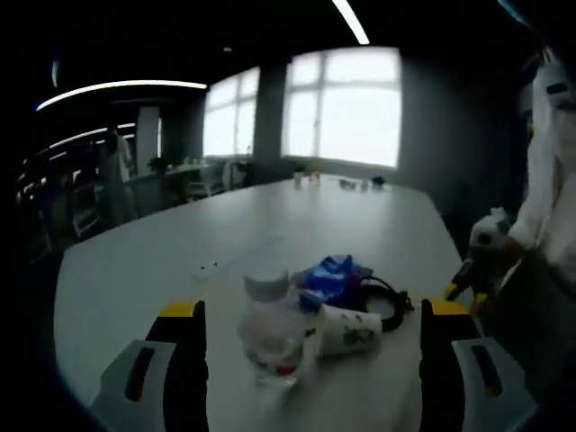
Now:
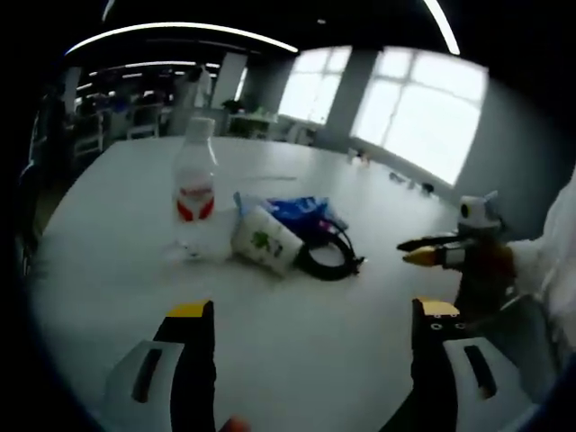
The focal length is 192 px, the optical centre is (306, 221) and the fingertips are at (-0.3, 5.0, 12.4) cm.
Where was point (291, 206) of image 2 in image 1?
[328, 281]
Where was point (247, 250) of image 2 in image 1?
[340, 351]
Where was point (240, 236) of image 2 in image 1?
[329, 345]
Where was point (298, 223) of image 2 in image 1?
[344, 294]
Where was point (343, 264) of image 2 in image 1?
[394, 306]
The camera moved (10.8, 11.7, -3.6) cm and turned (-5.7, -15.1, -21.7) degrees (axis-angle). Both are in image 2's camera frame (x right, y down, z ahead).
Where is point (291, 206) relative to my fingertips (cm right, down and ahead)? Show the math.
Same point in image 1: (328, 281)
Lens distortion: small
Corrected for the turn = (328, 281) rotated by (5.7, 15.1, 21.7) degrees = (358, 277)
Disparity in y = 277 − 206 = 71 px
Pixels from centre = 277 − 221 = 56 px
Depth = (focal length × move down − pixels from centre × move ahead) / disparity = (192 × 11.7 − 56 × (-3.6)) / 71 = (2246.4 − (-201.6)) / 71 = 2448 / 71 = 34.5 cm
Right of the camera = (x − centre x) × depth / focal length = (291 − 306) × 34.5 / 192 = -2.7 cm
Down from the camera = (y − centre y) × depth / focal length = (206 − 221) × 34.5 / 192 = -2.7 cm
From the fingertips = (right, down, depth) − fingertips = (-2.7, -2.7, 34.5) − (-0.3, 5.0, 12.4) = (-2.4, -7.7, 22.1) cm
Between the fingers? no
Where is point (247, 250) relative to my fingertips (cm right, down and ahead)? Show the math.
Same point in image 1: (340, 351)
Lens distortion: large, but it has little effect on this depth
Corrected for the turn = (340, 351) rotated by (5.7, 15.1, 21.7) degrees = (342, 343)
Disparity in x = 342 − 247 = 95 px
Pixels from centre = 342 − 306 = 36 px
Depth = (focal length × move right − pixels from centre × move ahead) / disparity = (192 × 10.8 − 36 × (-3.6)) / 95 = (2073.6 − (-129.6)) / 95 = 2203.2 / 95 = 23.2 cm
Right of the camera ≈ -7.4 cm
Down from the camera ≈ 3.6 cm
From the fingertips = (right, down, depth) − fingertips = (-7.4, 3.6, 23.2) − (-0.3, 5.0, 12.4) = (-7.1, -1.4, 10.8) cm
Between the fingers? no
